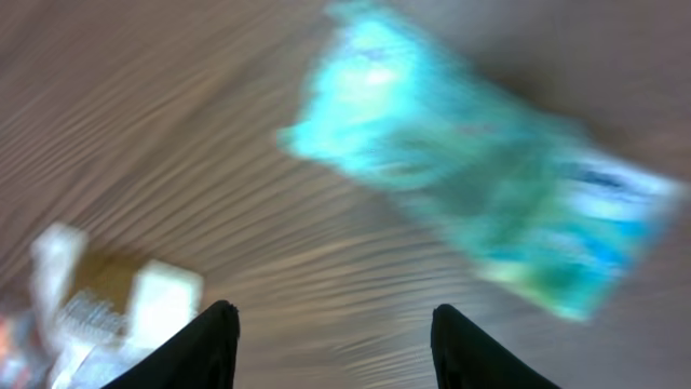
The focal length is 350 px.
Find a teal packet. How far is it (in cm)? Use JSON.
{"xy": [411, 125], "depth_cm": 18.1}
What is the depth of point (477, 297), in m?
0.207
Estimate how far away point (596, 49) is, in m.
0.151
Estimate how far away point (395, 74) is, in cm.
17.3
